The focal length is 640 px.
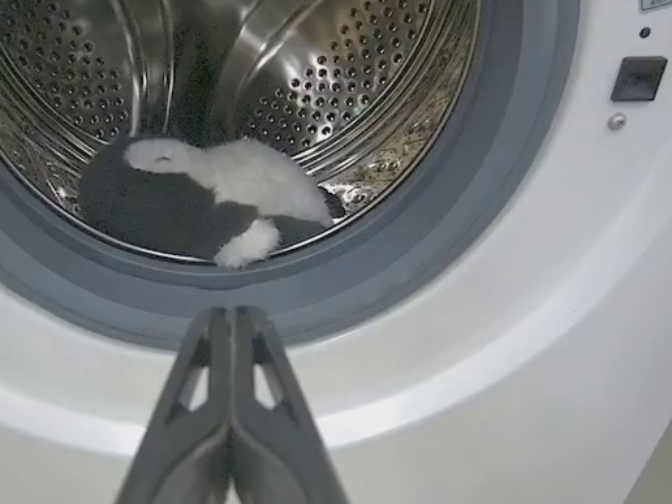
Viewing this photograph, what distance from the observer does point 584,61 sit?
338mm

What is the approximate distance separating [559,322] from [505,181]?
101 millimetres

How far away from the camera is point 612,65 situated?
0.341 metres

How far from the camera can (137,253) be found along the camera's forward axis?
1.483ft

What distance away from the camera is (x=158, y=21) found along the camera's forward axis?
64.7 cm

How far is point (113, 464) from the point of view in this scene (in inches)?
16.21

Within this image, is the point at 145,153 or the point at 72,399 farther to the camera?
the point at 145,153

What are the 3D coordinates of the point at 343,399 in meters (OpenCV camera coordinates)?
(0.004, 0.101, 0.438)

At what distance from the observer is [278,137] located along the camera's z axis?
744 mm

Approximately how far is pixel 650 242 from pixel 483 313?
9.9 cm

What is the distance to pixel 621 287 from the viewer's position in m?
0.393

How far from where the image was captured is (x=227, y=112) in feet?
2.307

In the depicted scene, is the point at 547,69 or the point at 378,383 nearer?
the point at 547,69

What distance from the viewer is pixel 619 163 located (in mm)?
372

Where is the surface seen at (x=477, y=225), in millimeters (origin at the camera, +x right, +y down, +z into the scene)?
(78, -14, 377)

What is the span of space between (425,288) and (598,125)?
128 millimetres

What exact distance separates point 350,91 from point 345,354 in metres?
0.407

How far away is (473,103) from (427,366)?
17.1cm

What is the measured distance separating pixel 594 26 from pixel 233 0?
42.5 centimetres

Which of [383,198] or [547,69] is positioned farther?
[383,198]

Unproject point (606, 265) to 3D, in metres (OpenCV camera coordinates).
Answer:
(0.154, 0.009, 0.394)
